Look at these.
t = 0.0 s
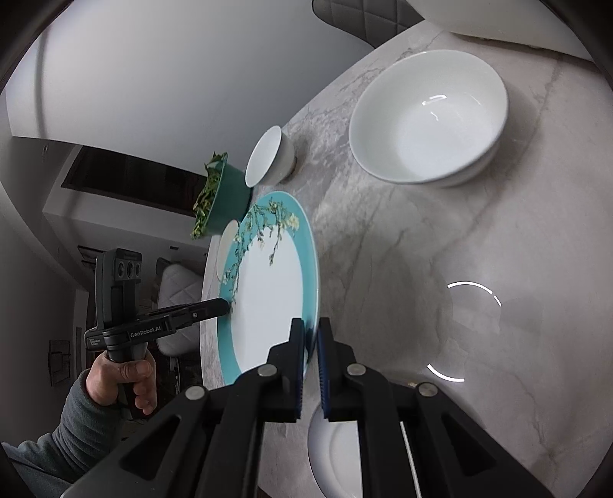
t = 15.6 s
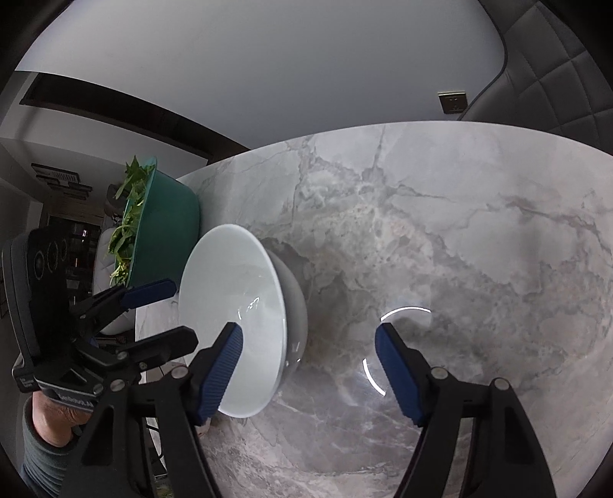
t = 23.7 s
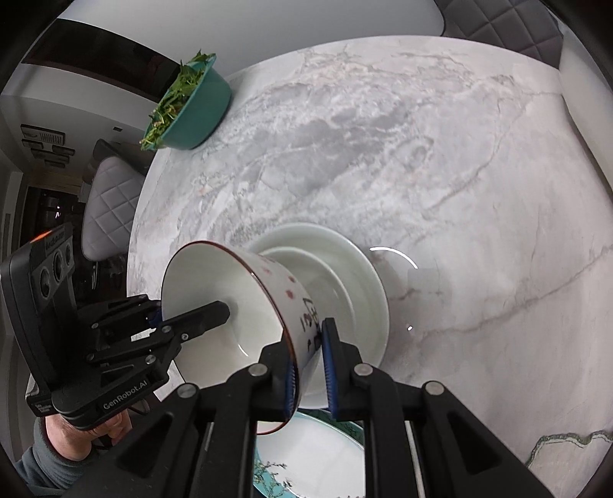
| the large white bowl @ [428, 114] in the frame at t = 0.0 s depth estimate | 18.3 cm |
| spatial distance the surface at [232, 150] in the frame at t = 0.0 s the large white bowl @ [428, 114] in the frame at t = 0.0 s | 117.4 cm |
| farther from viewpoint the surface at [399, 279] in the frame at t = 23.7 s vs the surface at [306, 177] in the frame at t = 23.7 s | the surface at [306, 177] in the frame at t = 23.7 s |
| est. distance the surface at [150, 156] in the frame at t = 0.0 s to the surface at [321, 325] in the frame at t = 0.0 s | 148.3 cm |
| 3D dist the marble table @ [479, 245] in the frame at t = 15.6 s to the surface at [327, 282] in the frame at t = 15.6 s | 9.5 cm |
